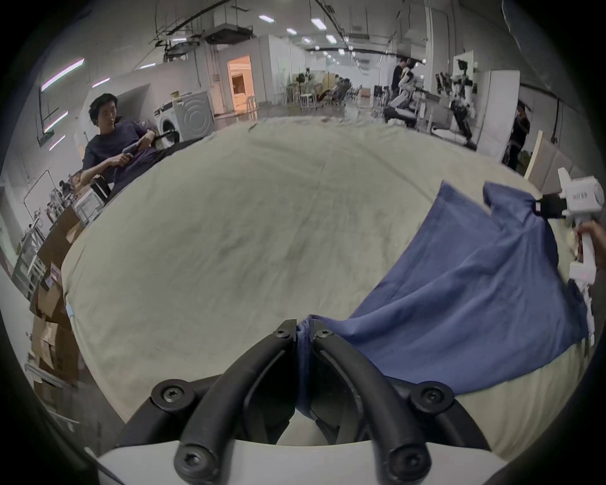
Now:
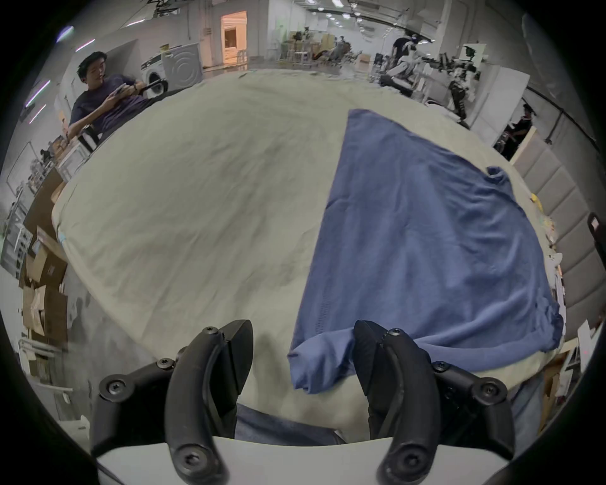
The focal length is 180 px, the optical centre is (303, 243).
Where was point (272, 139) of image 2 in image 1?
[302, 230]
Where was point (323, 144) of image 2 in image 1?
[366, 233]
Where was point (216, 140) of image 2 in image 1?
[228, 230]
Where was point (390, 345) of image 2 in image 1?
on the gripper
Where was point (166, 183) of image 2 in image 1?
[172, 296]
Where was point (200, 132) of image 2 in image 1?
[208, 213]
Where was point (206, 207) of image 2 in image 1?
[229, 353]
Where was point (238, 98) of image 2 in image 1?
[250, 160]
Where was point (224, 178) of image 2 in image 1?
[246, 303]
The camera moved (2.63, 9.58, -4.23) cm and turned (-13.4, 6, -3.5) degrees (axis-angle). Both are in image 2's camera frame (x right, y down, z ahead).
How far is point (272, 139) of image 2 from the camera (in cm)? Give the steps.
In image 1: (302, 230)
Lens distortion: too large to triangulate
Estimated depth ≈ 24.7 cm
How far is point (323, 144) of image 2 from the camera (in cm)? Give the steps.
In image 1: (366, 233)
Lens distortion: too large to triangulate
Estimated depth ≈ 24.9 cm
